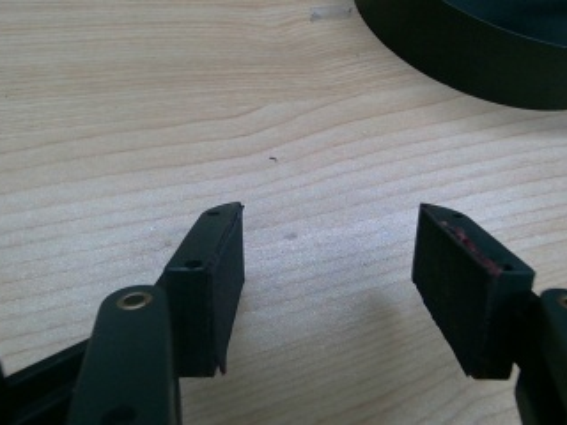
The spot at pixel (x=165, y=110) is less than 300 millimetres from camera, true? Yep
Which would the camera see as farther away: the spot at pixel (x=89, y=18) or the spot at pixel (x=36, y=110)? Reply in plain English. Of the spot at pixel (x=89, y=18) and the spot at pixel (x=36, y=110), the more remote from the camera is the spot at pixel (x=89, y=18).
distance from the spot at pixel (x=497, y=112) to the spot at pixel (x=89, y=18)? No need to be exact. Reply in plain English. In the real scene, the spot at pixel (x=497, y=112) and the spot at pixel (x=89, y=18) are separated by 178 millimetres, point to point.
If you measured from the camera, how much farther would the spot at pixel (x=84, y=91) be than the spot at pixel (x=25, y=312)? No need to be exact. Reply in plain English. The additional distance from the camera to the spot at pixel (x=84, y=91), beyond the spot at pixel (x=25, y=312), is 40 millimetres.
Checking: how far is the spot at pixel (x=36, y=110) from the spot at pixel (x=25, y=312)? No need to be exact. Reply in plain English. A string stretched from the spot at pixel (x=36, y=110) to the spot at pixel (x=25, y=312) would measure 74 millimetres.
